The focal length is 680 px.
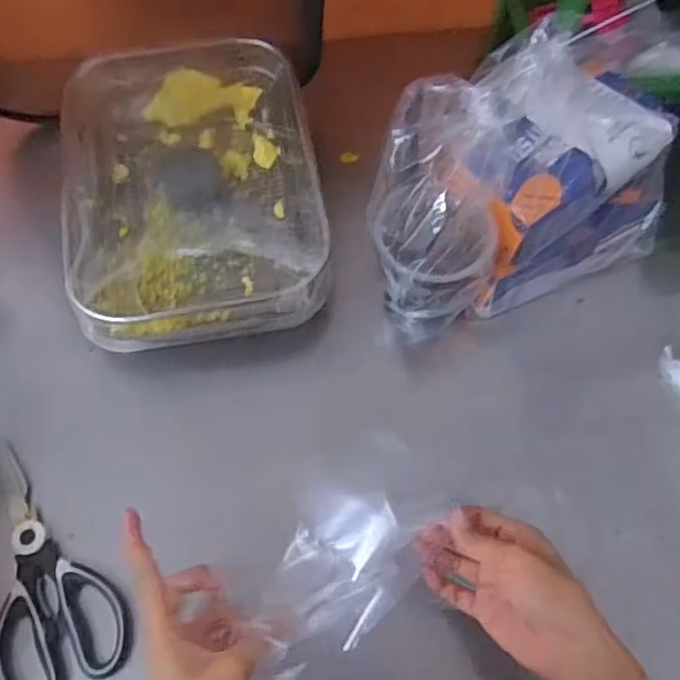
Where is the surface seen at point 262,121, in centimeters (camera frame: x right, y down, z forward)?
(-7.6, -21.6, 66.9)

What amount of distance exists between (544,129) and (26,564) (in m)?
0.52

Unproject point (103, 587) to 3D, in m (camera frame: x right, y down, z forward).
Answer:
(-0.170, 0.178, 0.487)

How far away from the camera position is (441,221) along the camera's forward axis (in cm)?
47.5

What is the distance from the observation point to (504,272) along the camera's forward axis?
54.4 centimetres

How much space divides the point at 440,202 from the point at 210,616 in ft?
1.02

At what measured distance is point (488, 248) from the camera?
1.698 ft

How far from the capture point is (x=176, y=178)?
2.142ft

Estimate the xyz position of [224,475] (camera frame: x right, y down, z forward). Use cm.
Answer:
(-10.0, 11.7, 58.6)

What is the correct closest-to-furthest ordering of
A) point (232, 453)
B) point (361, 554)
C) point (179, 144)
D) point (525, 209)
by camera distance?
point (361, 554)
point (525, 209)
point (232, 453)
point (179, 144)

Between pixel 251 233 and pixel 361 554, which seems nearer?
pixel 361 554

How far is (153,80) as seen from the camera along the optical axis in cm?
66.4

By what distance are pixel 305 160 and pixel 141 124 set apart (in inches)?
7.64

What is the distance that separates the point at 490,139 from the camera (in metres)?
0.47

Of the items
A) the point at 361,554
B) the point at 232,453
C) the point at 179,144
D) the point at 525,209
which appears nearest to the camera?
the point at 361,554

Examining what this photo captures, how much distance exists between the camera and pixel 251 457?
600 mm

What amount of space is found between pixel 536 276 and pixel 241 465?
11.96 inches

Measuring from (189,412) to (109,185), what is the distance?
22.9 cm

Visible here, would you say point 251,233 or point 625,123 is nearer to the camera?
point 625,123

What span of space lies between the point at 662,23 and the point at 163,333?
24.85 inches

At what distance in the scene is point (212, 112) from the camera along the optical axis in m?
0.65

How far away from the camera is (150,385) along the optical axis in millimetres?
596
